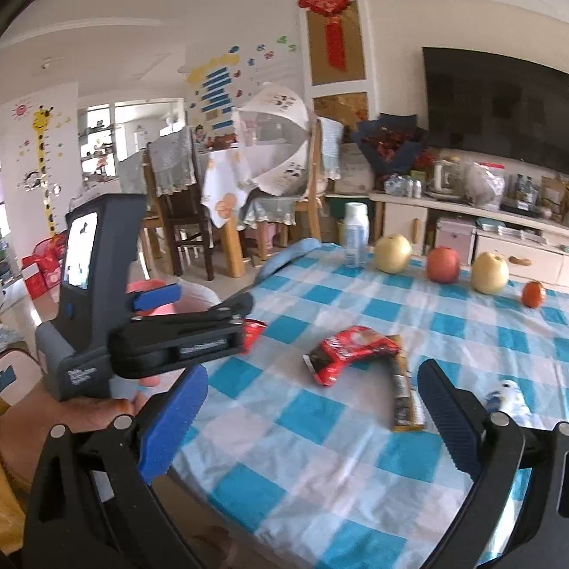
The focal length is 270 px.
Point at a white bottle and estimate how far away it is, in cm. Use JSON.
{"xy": [355, 212], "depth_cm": 52.1}
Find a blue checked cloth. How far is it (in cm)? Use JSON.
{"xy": [307, 465], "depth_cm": 20.5}
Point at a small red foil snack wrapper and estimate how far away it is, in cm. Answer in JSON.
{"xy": [357, 342], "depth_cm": 31.5}
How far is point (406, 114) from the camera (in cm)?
136.7
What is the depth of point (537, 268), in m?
1.12
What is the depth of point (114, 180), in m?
2.46
